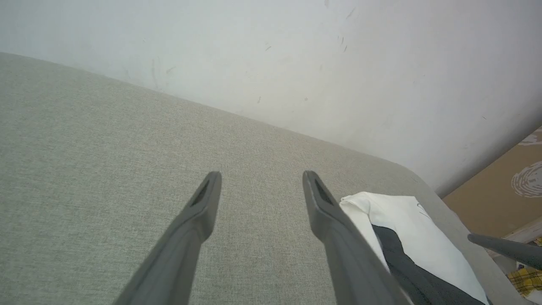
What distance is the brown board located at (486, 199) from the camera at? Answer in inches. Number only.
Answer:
31.6
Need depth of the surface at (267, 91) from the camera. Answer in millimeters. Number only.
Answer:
564
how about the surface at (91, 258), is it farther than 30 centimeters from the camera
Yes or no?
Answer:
no
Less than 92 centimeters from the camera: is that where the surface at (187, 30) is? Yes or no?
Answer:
yes
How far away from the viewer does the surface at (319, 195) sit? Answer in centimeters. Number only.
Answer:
8.2
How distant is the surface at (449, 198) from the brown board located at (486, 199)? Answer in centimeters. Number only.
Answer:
14.3
